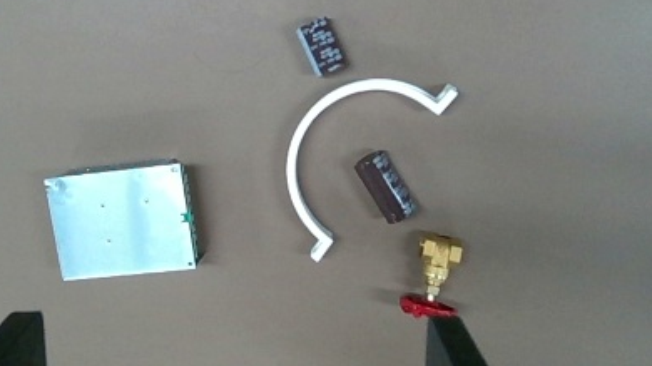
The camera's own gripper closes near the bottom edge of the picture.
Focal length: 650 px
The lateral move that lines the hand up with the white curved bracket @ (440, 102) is 15.3cm to the right.
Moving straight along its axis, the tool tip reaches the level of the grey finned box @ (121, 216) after 42.3cm.
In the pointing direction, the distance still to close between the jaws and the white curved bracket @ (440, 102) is 40.4cm.
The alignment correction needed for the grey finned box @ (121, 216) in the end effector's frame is 13.2cm to the left and 7.7cm down.
